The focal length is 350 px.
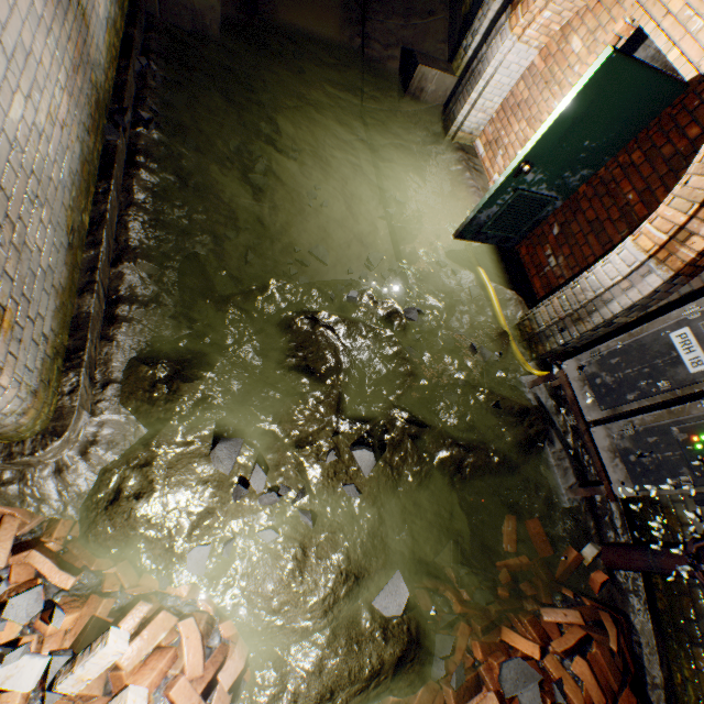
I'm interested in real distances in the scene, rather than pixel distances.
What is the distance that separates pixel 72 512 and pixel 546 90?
6363 mm

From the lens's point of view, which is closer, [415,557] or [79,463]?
[79,463]

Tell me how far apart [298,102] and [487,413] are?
5.22 meters

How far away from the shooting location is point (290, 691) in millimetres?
2105

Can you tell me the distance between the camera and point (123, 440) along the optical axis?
2418mm

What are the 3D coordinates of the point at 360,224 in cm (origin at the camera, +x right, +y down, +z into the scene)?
(11, -169, 468)

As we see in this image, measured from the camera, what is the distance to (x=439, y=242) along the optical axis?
15.7 feet

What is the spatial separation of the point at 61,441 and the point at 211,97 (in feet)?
14.7

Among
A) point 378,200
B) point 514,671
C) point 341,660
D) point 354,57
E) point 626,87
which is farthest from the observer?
point 354,57

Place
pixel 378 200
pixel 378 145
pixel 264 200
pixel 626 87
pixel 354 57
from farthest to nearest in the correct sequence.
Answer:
pixel 354 57, pixel 378 145, pixel 378 200, pixel 264 200, pixel 626 87

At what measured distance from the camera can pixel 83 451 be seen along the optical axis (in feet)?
7.41

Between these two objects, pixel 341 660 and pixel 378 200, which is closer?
pixel 341 660

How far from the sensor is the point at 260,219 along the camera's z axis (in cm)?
399

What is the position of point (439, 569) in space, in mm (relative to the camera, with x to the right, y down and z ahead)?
(782, 1943, 3148)

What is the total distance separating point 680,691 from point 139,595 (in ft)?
13.0

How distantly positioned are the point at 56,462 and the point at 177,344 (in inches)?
43.5

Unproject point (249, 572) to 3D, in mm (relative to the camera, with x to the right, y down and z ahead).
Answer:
(-683, 1465, 2338)

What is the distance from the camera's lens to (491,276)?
455cm

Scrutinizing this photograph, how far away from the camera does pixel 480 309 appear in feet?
14.4

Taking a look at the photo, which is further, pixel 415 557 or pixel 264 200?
pixel 264 200

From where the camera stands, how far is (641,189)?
11.2ft

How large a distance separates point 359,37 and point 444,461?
6.66 metres

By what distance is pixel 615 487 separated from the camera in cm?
298
